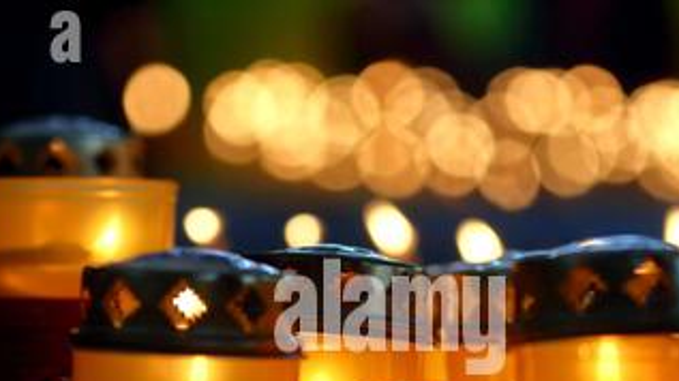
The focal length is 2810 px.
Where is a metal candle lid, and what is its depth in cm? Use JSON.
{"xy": [180, 305], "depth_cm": 89.0}
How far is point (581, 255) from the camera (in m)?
0.879
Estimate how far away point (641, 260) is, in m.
0.878
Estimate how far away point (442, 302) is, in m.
0.990
